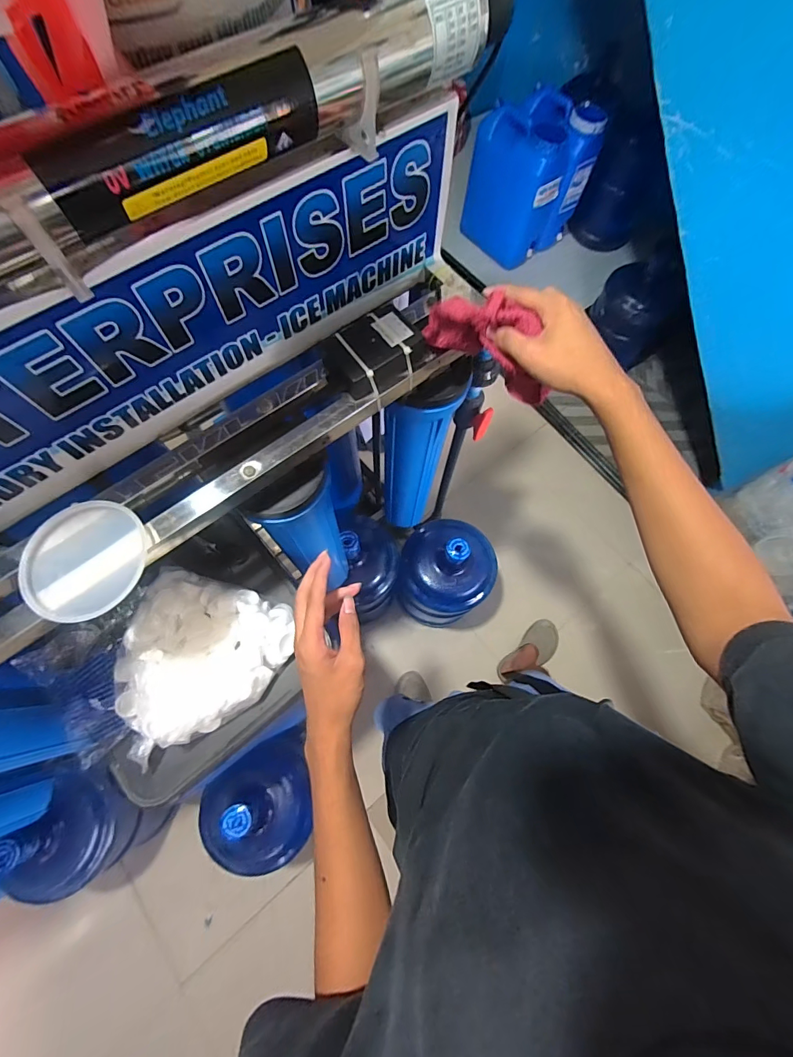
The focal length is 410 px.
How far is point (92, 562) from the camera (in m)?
0.374
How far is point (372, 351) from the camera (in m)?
0.434
